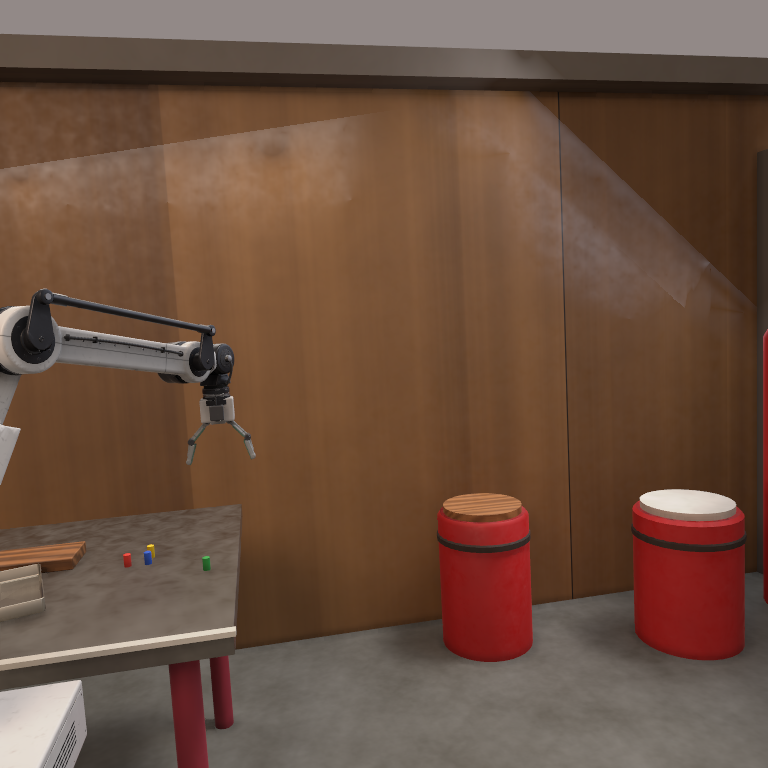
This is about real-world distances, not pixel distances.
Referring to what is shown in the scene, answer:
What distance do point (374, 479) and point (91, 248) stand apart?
1.579 metres

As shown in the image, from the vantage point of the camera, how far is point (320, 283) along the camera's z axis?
9.393 feet

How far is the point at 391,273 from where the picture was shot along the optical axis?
2924 mm

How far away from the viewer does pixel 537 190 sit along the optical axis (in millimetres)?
3032

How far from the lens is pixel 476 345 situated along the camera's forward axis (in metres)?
3.033

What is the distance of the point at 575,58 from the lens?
9.382 feet

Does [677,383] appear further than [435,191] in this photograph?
Yes

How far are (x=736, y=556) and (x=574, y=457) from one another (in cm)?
82.6

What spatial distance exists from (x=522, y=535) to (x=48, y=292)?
2168 mm

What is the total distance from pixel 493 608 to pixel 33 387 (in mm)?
2124

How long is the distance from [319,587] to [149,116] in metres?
2.189

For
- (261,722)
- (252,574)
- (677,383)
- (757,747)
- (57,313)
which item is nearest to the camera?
(757,747)

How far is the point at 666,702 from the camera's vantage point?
2.354 m

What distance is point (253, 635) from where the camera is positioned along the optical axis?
293.2 cm

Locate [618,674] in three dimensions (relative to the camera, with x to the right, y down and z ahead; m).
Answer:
(0.935, 1.158, 2.553)

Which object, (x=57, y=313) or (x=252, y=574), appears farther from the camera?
(x=252, y=574)

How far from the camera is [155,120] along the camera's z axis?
267.2 centimetres

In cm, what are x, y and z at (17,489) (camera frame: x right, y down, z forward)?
(-153.4, 44.1, 268.0)

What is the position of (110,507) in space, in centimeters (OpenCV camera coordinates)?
(-117.9, 53.2, 276.1)

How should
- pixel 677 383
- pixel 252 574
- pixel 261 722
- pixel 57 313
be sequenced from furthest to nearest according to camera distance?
pixel 677 383
pixel 252 574
pixel 57 313
pixel 261 722

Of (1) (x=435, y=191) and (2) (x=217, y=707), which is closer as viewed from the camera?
(2) (x=217, y=707)

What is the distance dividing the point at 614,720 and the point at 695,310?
6.565 feet

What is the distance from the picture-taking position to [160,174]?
106.00 inches
